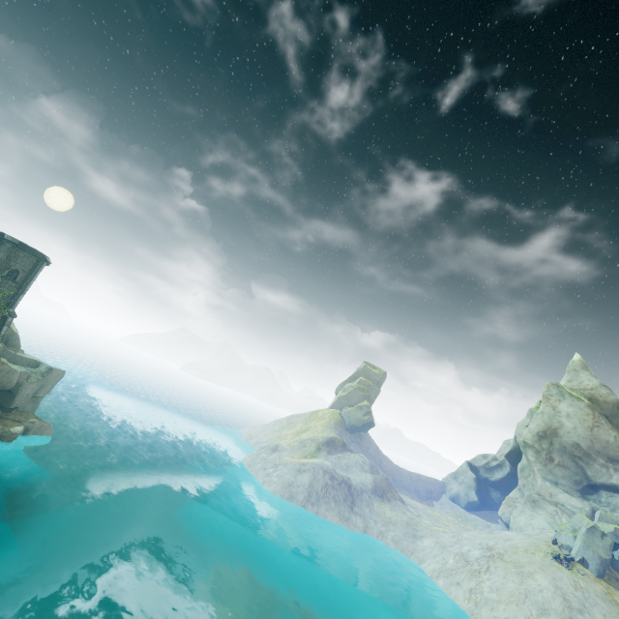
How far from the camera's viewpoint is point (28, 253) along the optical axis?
27188 mm

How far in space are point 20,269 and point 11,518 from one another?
20711mm

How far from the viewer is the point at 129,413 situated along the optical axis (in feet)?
227

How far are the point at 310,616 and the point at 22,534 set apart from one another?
25.0m

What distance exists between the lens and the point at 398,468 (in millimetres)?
64938

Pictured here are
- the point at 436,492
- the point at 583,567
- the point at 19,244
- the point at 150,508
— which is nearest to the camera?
the point at 19,244

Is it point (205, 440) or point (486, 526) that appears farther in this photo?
point (205, 440)

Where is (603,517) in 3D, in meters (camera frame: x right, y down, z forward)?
(31.39, 22.29, 33.09)

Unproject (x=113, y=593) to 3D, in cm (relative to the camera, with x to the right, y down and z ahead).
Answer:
(-1455, 2110, 2300)

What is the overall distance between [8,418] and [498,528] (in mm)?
66439

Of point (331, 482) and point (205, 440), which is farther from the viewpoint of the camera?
point (205, 440)

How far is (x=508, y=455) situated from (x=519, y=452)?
2.01m

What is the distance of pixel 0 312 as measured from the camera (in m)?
26.5

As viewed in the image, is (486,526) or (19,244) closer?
(19,244)

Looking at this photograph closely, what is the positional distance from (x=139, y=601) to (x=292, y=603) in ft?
39.7

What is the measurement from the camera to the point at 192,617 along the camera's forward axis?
24.0 metres

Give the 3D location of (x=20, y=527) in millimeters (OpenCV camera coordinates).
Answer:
(-24355, 18399, 26109)

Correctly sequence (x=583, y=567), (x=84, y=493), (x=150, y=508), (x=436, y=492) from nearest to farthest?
1. (x=583, y=567)
2. (x=84, y=493)
3. (x=150, y=508)
4. (x=436, y=492)

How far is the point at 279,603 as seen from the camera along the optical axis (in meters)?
25.4

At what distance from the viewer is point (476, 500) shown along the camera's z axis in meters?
53.3

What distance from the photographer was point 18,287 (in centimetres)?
2742

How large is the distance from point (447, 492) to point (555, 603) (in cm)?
3508

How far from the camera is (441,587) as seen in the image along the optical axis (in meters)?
29.2
